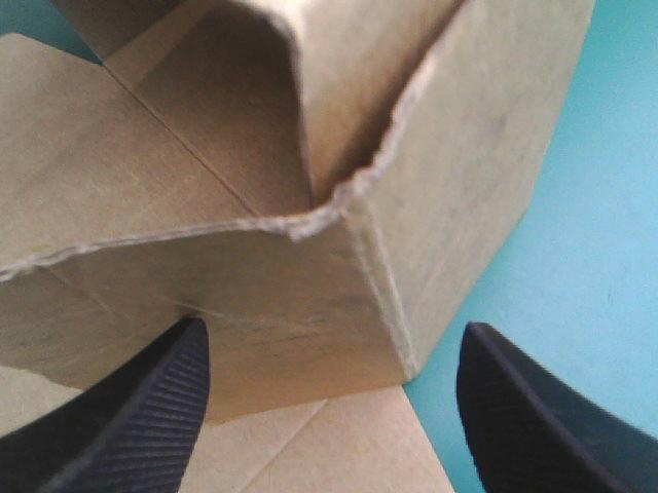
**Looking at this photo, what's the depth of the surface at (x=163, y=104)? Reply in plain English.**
In this image, the depth of the surface at (x=163, y=104) is roughly 32.2 cm.

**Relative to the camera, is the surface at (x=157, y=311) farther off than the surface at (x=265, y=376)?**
no

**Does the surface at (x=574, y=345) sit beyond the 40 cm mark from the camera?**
no

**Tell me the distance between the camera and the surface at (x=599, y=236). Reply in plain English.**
The distance between the camera and the surface at (x=599, y=236) comes out to 24.7 cm.

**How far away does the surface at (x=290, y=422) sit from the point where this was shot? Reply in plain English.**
In camera coordinates, the surface at (x=290, y=422) has a depth of 23.3 cm.

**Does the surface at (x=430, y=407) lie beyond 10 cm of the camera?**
yes

